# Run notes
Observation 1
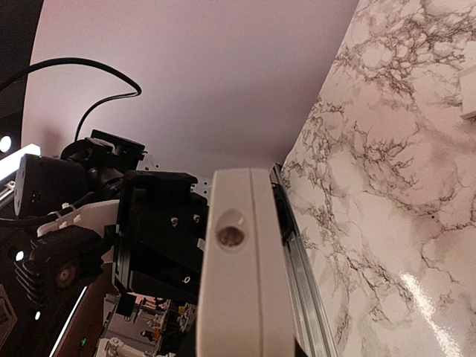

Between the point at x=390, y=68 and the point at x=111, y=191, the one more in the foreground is the point at x=111, y=191.
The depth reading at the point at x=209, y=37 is 62.1 cm.
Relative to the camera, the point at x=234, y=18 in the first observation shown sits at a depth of 59.9 cm.
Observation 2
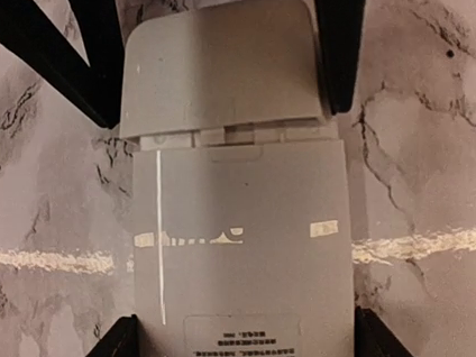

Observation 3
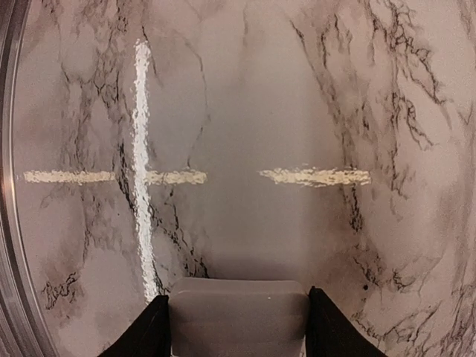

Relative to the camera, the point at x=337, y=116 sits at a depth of 10.3 cm.
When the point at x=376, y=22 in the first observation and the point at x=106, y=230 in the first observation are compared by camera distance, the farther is the point at x=376, y=22 in the first observation.
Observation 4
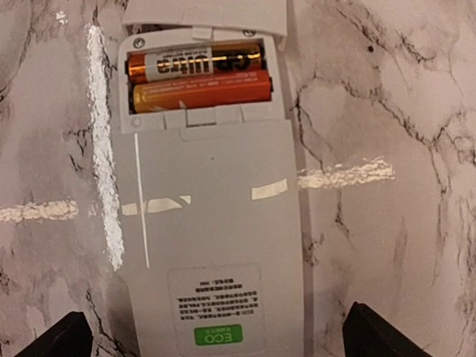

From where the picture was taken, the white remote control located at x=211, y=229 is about 9.1 cm away.
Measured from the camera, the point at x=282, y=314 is 9.3 cm away.
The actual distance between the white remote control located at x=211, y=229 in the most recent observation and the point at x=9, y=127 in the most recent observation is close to 9.2 cm.
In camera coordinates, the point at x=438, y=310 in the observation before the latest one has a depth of 11.4 cm.
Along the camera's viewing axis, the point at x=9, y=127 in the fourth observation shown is 10.4 cm out.
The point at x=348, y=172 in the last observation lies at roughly 11.1 cm from the camera.
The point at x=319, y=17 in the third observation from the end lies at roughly 6.6 cm from the camera.
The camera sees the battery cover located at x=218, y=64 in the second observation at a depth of 9.5 cm.
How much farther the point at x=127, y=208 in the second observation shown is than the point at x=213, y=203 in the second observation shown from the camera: 2.4 cm.
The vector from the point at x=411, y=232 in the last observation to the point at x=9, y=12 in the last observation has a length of 19.7 cm.
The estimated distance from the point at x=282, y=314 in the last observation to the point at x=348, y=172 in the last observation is 5.5 cm.
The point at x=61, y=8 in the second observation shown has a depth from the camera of 13.7 cm.
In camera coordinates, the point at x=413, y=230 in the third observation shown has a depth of 10.8 cm.
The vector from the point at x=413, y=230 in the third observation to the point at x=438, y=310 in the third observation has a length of 7.3 cm.
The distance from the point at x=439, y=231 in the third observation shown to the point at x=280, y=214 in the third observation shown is 9.7 cm.
